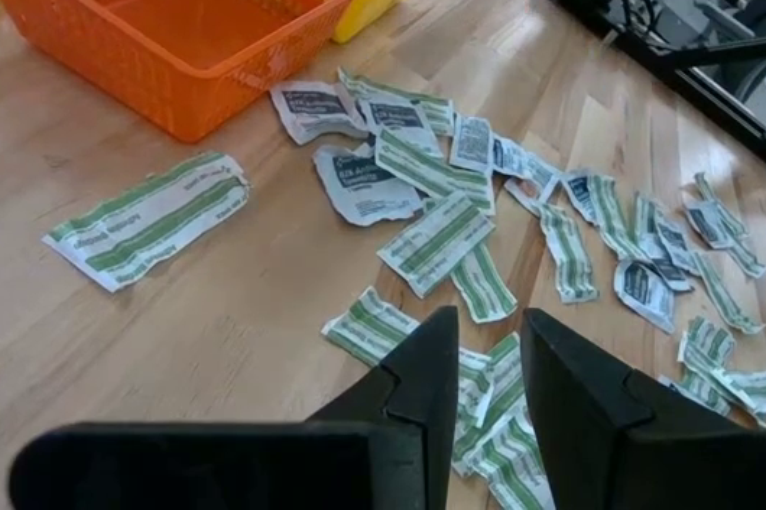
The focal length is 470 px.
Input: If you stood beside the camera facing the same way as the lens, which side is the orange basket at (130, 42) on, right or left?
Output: left
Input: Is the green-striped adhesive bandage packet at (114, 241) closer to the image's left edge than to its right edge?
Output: yes
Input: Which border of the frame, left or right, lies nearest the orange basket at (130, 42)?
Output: left
